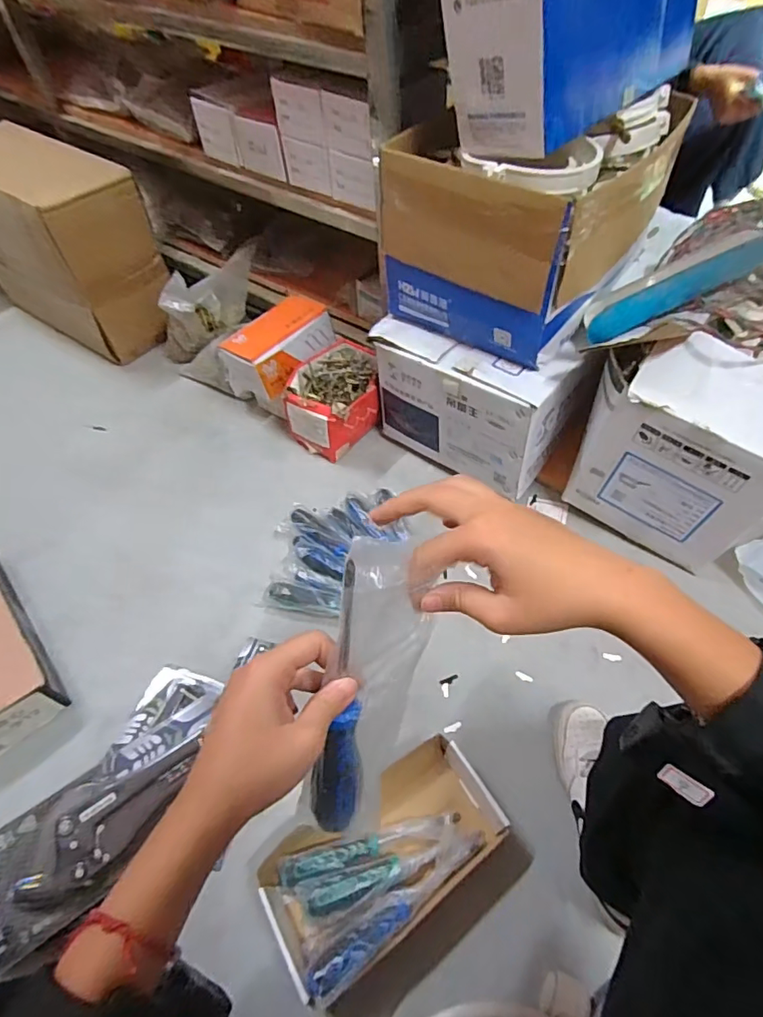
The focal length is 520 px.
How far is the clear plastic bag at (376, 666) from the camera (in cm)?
31.5
